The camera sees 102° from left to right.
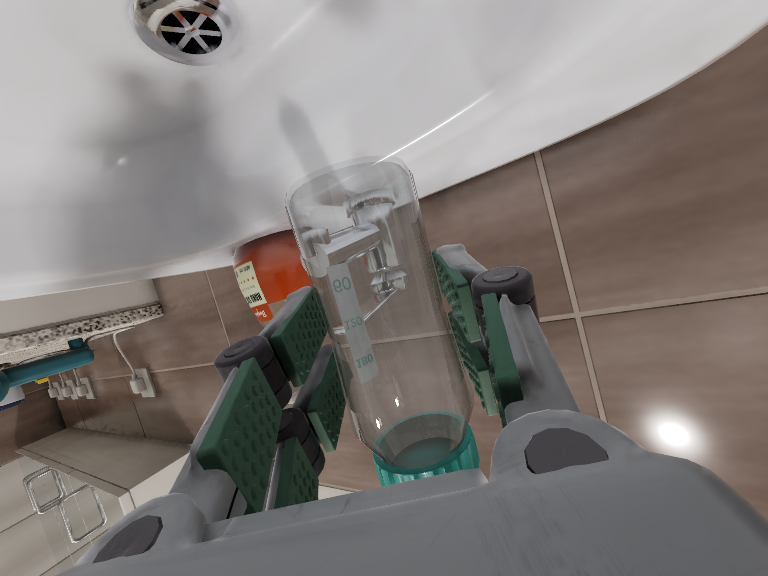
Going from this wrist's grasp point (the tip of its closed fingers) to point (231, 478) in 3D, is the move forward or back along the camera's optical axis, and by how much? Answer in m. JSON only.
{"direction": "back", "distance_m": 0.070}

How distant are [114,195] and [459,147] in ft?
1.059

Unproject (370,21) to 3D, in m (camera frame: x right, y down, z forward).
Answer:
(-0.009, -0.169, 0.196)

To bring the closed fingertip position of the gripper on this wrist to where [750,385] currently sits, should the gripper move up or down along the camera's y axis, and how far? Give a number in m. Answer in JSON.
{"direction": "down", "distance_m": 0.060}

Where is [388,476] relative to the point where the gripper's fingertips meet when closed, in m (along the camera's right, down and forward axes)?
(0.000, 0.054, -0.008)

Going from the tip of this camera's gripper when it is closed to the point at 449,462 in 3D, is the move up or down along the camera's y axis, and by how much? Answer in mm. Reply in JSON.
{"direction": "down", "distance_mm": 45}

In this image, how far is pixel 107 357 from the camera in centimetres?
99.5

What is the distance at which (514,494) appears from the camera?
1.20 inches

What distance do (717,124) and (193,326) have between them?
83.6 cm

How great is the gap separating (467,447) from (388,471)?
3.2 centimetres

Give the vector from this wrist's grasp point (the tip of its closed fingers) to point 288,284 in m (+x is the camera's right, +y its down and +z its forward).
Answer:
(-0.110, -0.023, 0.222)

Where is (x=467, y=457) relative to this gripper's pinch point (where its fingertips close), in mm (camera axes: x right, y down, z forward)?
(30, 47, -7)

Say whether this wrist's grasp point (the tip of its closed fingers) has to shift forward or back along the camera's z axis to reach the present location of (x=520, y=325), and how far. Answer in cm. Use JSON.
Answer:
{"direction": "back", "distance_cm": 6.0}

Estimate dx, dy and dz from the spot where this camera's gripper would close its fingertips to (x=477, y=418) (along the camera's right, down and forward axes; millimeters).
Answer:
(113, 142, 254)

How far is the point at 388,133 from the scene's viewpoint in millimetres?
227

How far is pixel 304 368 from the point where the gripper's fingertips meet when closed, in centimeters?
3.8

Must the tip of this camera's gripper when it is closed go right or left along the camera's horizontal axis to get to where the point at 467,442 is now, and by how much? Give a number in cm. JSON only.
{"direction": "right", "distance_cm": 3.1}

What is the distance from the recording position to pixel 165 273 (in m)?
0.379

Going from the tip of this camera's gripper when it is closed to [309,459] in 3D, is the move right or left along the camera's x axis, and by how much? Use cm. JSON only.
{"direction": "left", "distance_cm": 2.7}

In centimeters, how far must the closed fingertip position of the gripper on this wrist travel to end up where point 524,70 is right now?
15.9
